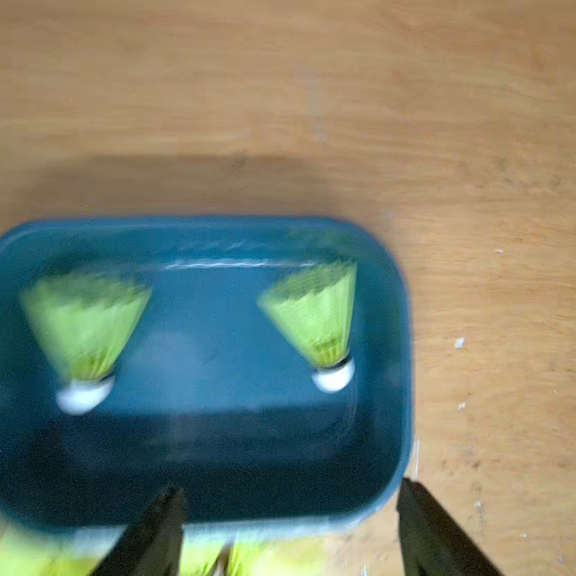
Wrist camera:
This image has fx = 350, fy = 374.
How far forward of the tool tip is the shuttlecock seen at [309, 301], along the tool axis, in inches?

5.2

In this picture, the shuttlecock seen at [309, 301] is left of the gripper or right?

right

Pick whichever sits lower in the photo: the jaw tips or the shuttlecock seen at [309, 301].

the jaw tips

